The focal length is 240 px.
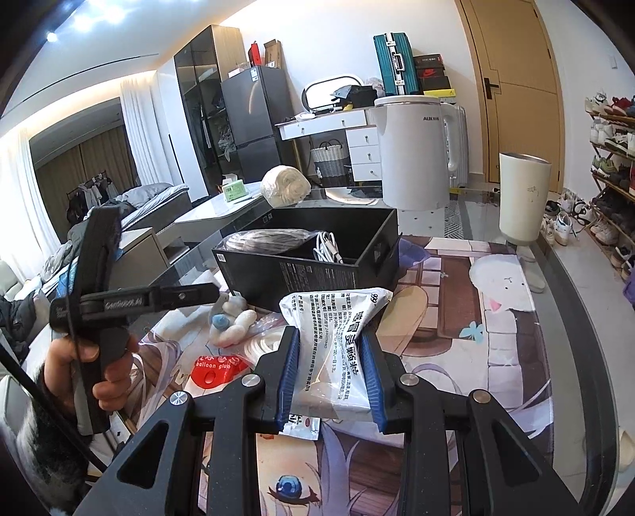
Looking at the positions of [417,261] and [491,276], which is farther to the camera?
[417,261]

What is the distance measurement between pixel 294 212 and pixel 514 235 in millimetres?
322

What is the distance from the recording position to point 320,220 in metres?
0.304

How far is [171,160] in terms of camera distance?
271.5 cm

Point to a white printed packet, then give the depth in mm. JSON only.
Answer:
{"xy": [337, 317], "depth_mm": 121}

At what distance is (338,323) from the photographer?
0.390 feet

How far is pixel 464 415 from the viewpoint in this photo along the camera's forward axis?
0.200ft

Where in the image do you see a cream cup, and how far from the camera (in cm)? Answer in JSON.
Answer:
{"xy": [522, 198], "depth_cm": 24.1}

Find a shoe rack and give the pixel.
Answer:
(611, 166)

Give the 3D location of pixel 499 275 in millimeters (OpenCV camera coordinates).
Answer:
(201, 1, 238)

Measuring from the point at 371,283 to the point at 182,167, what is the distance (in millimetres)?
3625

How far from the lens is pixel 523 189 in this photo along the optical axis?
0.765 feet

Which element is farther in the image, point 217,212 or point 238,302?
point 217,212

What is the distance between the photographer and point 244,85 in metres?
1.734

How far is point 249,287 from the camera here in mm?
255

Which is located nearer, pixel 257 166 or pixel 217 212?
pixel 217 212

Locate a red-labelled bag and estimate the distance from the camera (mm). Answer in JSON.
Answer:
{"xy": [216, 371], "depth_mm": 173}

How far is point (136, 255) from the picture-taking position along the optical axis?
0.593 m

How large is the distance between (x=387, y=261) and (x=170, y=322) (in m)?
0.285

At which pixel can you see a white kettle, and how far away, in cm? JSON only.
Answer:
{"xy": [413, 154], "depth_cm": 38.3}

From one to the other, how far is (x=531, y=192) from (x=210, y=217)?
47.02 inches

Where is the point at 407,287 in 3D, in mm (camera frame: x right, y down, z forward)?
(85, 14, 255)

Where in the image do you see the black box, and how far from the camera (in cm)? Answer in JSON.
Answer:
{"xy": [302, 274], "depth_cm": 20.0}
